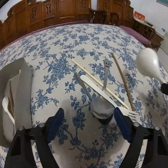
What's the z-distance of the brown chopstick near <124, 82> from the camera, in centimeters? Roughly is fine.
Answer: roughly 18 cm
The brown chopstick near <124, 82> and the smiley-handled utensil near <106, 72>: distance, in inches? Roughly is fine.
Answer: roughly 2 in
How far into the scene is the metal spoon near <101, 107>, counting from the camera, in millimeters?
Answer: roughly 133 mm
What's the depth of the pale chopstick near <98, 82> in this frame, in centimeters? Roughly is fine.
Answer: roughly 18 cm
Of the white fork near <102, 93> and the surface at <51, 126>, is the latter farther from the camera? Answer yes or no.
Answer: no
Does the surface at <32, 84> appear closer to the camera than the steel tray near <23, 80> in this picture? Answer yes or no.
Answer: no
